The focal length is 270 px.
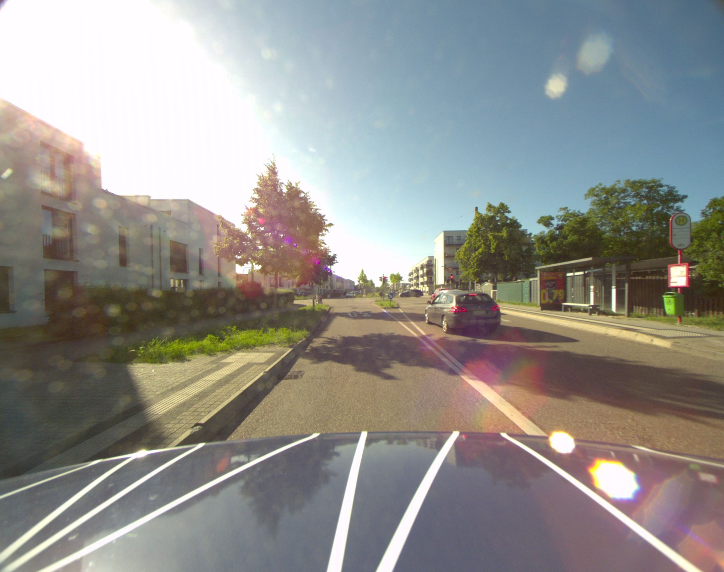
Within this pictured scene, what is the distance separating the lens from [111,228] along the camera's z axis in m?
15.6

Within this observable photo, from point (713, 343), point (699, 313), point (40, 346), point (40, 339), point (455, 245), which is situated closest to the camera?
point (713, 343)

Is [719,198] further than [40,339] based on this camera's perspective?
Yes

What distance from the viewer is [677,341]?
6.72 metres

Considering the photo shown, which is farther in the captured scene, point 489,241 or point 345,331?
point 489,241

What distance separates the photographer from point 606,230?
101 ft

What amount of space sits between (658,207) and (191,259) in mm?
44855

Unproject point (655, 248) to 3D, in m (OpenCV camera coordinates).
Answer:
(29.63, -3.77, 27.20)

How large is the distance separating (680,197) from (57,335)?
4751cm

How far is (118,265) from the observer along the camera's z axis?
52.7 ft

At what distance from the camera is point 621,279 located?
12.5 metres

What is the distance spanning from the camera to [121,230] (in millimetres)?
16502

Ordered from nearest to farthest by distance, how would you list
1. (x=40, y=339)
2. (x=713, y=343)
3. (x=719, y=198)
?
(x=713, y=343)
(x=40, y=339)
(x=719, y=198)

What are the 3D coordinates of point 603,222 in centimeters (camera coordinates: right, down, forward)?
(2484, -643, 2784)

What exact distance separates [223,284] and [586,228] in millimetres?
38234

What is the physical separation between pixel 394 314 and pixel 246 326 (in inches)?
390

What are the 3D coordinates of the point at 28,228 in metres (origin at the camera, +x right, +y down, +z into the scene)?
(-14.16, -2.39, 11.77)

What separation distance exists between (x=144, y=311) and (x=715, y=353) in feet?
54.5

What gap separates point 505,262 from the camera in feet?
104

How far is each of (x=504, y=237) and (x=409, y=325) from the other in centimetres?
2068

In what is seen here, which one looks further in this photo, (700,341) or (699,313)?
(699,313)

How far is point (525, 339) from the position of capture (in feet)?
28.3

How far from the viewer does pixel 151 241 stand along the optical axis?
60.5ft
